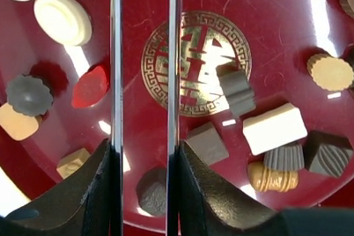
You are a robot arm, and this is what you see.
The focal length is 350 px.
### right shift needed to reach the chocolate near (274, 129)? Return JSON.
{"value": true}

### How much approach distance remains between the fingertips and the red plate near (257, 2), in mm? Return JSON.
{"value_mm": 98}

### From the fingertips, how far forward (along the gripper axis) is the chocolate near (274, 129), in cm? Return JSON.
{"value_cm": 4.7}

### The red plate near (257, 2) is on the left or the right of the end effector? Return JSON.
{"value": "right"}

